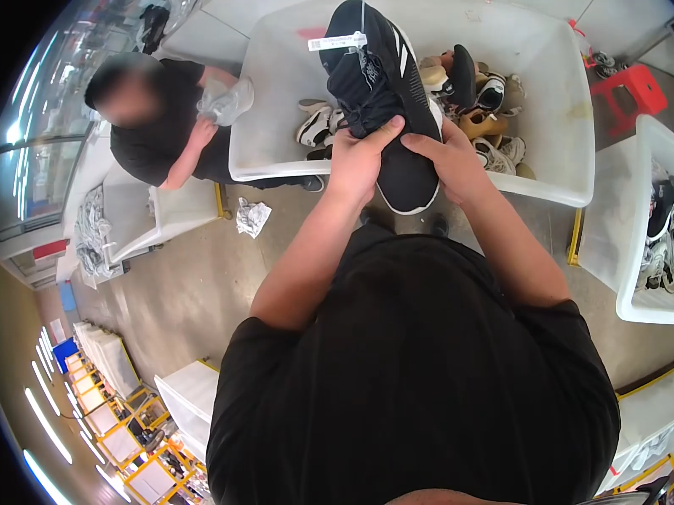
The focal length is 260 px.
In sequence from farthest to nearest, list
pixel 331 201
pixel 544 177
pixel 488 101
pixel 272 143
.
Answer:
pixel 272 143 > pixel 488 101 > pixel 544 177 > pixel 331 201

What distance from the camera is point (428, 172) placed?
0.997ft

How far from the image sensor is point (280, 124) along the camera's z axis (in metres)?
1.152

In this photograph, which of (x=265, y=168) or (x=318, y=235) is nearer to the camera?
(x=318, y=235)

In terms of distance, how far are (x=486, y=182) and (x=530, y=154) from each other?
940 millimetres

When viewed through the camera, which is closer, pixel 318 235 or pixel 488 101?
pixel 318 235

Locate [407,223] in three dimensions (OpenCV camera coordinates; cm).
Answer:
(41.4, -17.1, 147.3)

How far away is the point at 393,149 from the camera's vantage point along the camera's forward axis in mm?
297

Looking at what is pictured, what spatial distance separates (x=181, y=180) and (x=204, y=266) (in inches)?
65.85

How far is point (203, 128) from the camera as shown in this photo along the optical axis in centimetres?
77.7

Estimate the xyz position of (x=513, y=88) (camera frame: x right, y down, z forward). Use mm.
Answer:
(815, -820, 840)

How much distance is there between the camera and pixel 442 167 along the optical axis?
0.926 feet

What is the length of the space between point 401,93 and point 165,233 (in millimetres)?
1672

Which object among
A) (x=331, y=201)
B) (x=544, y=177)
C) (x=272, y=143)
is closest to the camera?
(x=331, y=201)

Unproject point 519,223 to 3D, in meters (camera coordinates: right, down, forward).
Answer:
(0.242, -0.042, 0.282)

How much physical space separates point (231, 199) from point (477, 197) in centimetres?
205.2

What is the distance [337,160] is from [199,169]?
1.229m

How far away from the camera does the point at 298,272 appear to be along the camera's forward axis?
336 mm

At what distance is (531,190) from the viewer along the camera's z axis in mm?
590

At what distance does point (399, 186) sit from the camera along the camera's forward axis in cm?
31.9

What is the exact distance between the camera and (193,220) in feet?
5.209

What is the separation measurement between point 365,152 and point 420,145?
67 millimetres
